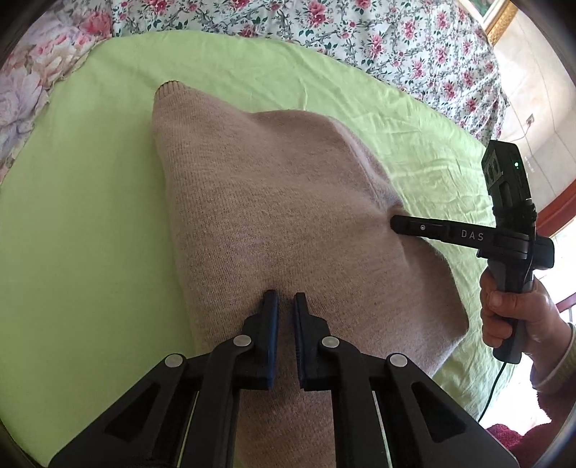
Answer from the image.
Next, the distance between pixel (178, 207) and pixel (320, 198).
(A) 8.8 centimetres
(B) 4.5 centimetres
(A) 8.8 centimetres
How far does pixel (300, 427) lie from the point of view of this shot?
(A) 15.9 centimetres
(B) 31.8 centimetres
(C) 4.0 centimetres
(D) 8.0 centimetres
(D) 8.0 centimetres
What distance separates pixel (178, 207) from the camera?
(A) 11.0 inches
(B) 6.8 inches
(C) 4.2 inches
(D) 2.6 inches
(C) 4.2 inches
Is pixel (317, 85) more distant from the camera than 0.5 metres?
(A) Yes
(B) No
(B) No
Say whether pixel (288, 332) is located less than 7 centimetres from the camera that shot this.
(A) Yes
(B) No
(B) No
